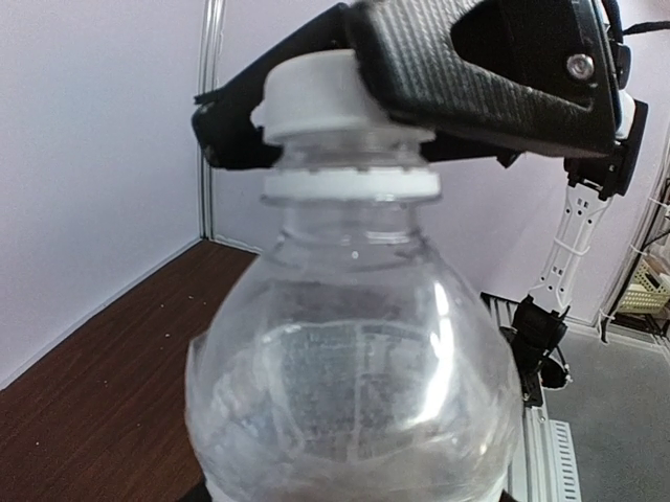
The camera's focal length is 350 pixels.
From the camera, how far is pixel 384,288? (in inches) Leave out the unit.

2.5

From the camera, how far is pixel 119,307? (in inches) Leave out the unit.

22.2

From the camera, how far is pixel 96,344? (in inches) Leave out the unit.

18.7

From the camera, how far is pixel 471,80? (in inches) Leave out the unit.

1.8

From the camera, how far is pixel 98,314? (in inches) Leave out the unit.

21.2

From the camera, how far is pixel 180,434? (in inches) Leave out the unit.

14.9

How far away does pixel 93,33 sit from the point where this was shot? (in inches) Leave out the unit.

15.6

